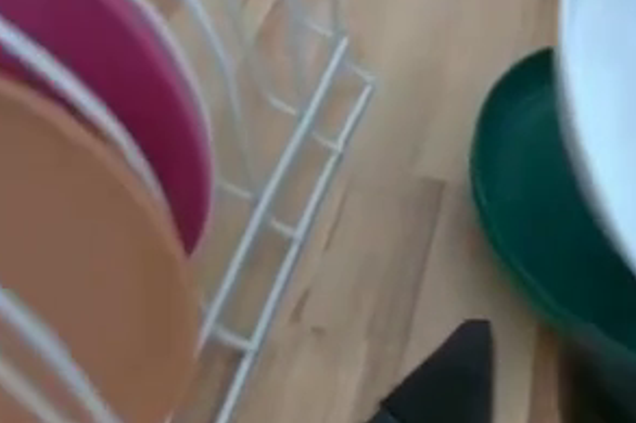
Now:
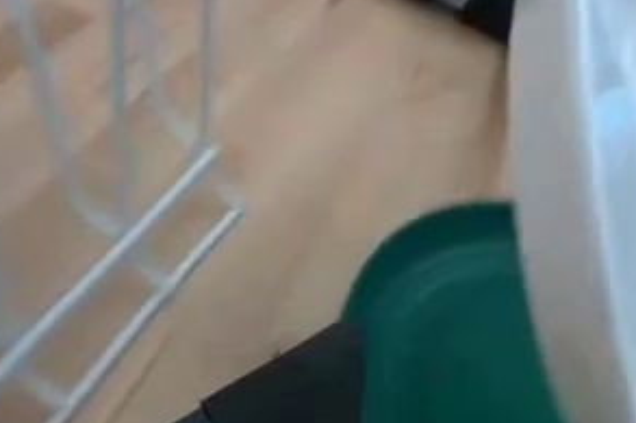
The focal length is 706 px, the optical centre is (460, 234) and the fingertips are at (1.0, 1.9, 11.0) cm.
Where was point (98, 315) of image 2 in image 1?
[304, 173]
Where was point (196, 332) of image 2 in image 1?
[366, 181]
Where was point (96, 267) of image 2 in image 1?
[297, 139]
